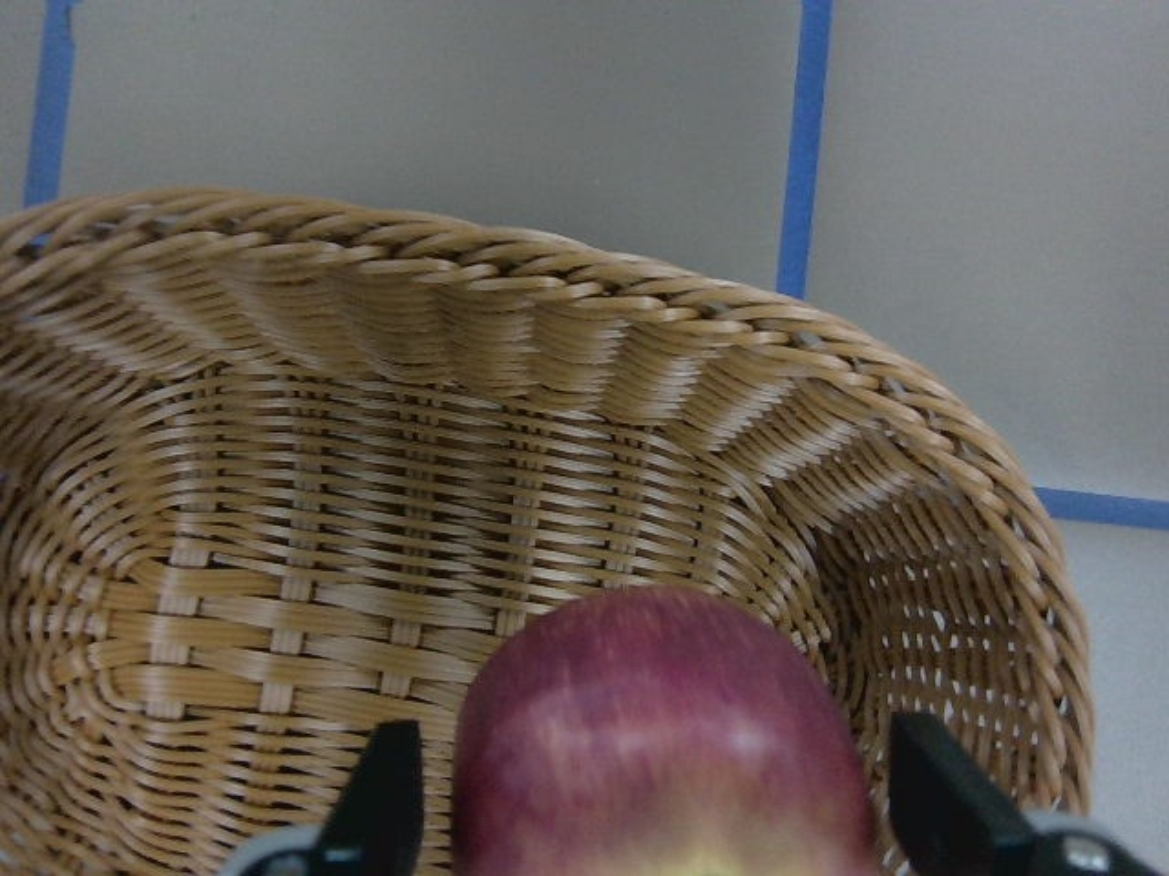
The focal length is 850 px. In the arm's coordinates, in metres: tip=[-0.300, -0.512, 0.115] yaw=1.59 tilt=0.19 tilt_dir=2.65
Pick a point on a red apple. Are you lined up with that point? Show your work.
Red apple: pixel (658, 732)
Going straight down, the gripper lands at: (650, 743)
Gap right in the picture ≈ -0.003 m
Gap up in the picture ≈ 0.009 m
Picture right, in the arm's axes = (cos(yaw), sin(yaw)) = (cos(1.59), sin(1.59)) = (-0.019, 1.000)
Picture up, in the arm's axes = (-sin(yaw), cos(yaw)) = (-1.000, -0.019)
Move = gap right * picture right + gap up * picture up = -0.003 * (-0.019, 1.000) + 0.009 * (-1.000, -0.019) = (-0.009, -0.003) m
New position = tip + move = (-0.300, -0.512) + (-0.009, -0.003) = (-0.309, -0.515) m
Length of the move = sqrt((-0.009)^2 + (-0.003)^2) = 0.009 m
Lined up (within 0.02 m)? 0.009 < 0.02, so yes
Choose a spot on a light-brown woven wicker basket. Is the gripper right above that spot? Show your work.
Light-brown woven wicker basket: pixel (547, 347)
Going straight down, the gripper lands at: (650, 743)
Gap right in the picture ≈ -0.016 m
Gap up in the picture ≈ 0.086 m
Picture right, in the arm's axes = (cos(yaw), sin(yaw)) = (cos(1.59), sin(1.59)) = (-0.019, 1.000)
Picture up, in the arm's axes = (-sin(yaw), cos(yaw)) = (-1.000, -0.019)
Move = gap right * picture right + gap up * picture up = -0.016 * (-0.019, 1.000) + 0.086 * (-1.000, -0.019) = (-0.086, -0.018) m
New position = tip + move = (-0.300, -0.512) + (-0.086, -0.018) = (-0.386, -0.530) m
Length of the move = sqrt((-0.086)^2 + (-0.018)^2) = 0.088 m
Lined up (within 0.02 m)? 0.088 >= 0.02, so no
